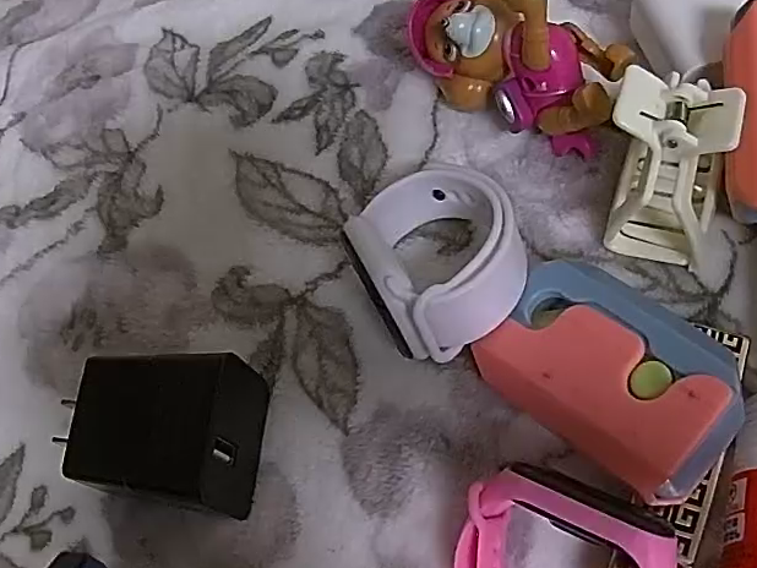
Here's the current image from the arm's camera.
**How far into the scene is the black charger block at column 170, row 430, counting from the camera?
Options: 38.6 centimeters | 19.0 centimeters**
19.0 centimeters

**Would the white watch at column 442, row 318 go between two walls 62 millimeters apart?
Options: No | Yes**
Yes

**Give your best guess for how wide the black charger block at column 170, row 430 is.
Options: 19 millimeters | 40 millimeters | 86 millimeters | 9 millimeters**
40 millimeters

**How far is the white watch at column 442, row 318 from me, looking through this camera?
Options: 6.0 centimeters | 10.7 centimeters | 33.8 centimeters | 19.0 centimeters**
19.0 centimeters

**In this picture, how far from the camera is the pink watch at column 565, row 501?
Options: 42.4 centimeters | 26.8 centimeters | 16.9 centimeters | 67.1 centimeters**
16.9 centimeters

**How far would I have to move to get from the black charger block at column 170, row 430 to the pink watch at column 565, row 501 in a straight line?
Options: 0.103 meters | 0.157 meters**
0.103 meters

